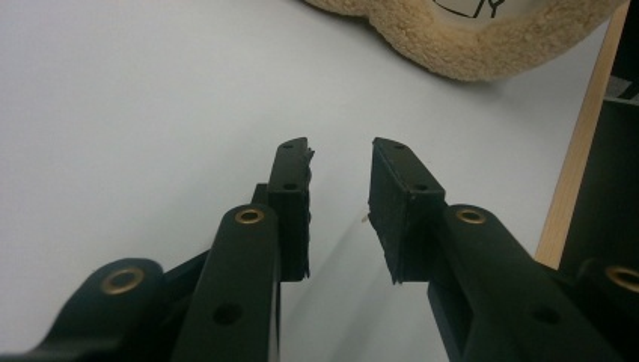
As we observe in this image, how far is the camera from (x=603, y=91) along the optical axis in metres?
0.23

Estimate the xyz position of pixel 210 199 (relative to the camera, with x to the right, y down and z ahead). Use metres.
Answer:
(-0.049, 0.008, 0.147)

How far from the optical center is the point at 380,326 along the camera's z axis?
5.03 inches

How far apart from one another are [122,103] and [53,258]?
8.2 cm

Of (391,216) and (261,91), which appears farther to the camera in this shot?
(261,91)

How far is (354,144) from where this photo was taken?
0.560 ft

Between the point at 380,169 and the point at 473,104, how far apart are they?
0.411 feet

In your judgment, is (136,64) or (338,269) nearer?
(338,269)

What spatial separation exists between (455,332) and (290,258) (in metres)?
0.04

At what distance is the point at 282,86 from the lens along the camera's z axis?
0.19 meters

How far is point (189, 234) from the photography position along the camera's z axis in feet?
0.45

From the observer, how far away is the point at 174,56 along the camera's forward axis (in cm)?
19.0

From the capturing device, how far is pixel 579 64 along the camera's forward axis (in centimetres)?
22.7

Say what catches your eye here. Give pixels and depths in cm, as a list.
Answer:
- roll (454, 36): 19.0 cm

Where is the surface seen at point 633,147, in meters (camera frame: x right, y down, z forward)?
(0.231, -0.025, 0.239)

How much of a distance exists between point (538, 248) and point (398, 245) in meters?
0.11

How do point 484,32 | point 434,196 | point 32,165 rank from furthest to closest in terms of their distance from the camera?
point 484,32 → point 32,165 → point 434,196

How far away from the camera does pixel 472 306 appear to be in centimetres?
5.8
